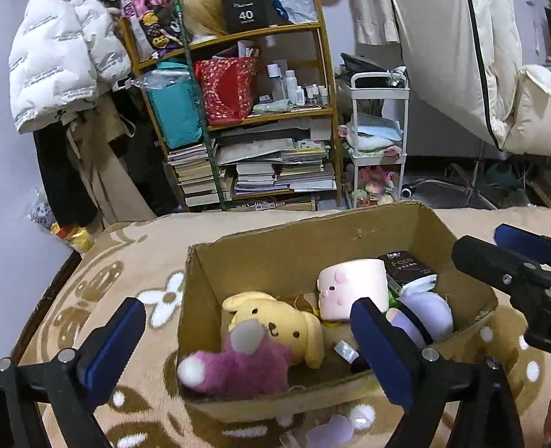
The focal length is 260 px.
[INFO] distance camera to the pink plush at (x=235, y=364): 13.8 centimeters.
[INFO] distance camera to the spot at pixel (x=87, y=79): 52.0 centimeters.
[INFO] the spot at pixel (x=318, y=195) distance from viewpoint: 111.1 centimeters.
